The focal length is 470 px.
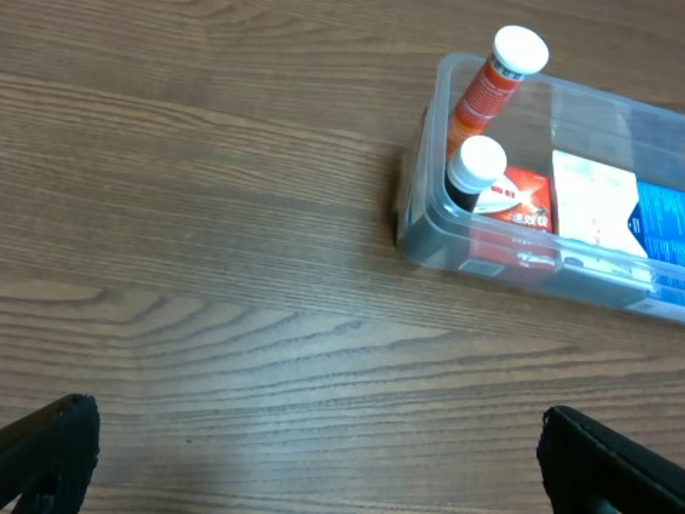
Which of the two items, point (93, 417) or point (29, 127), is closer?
point (93, 417)

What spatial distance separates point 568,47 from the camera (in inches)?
20.28

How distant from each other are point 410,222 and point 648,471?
0.278 metres

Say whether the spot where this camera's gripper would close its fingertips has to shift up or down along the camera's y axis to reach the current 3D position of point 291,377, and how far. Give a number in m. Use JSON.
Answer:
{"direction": "down", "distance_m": 0.049}

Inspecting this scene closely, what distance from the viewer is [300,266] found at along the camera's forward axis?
13.74 inches

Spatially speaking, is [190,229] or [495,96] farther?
[190,229]

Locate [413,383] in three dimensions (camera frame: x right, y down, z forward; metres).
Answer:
(0.051, 0.092, 0.339)

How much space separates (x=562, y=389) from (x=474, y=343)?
0.079m

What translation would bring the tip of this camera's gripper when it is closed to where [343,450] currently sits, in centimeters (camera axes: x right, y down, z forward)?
(0.6, 9.6, 21.5)

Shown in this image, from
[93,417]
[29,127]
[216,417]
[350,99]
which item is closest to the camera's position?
[93,417]

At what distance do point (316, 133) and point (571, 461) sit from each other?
0.346m

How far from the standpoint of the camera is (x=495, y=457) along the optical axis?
1.099ft

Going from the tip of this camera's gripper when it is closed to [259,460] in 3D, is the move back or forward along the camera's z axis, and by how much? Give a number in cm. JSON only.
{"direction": "forward", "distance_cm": 20.0}

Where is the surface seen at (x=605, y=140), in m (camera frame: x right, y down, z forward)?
(0.212, -0.094, 0.383)

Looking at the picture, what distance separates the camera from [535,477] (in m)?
0.337

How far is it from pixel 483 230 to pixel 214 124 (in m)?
0.227

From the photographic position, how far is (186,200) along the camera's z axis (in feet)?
1.130

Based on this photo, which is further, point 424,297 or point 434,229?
point 424,297

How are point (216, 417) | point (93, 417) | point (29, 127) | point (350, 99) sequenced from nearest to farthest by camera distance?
point (93, 417)
point (216, 417)
point (29, 127)
point (350, 99)

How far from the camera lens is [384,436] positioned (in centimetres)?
32.1

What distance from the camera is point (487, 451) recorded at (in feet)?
1.099

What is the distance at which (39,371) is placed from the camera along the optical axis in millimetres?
280

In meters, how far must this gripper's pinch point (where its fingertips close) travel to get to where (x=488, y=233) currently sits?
0.226

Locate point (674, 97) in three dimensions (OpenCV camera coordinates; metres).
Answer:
(0.366, -0.176, 0.527)

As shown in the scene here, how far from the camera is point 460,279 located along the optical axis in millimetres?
378

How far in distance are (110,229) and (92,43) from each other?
0.170 metres

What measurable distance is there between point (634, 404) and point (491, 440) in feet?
0.433
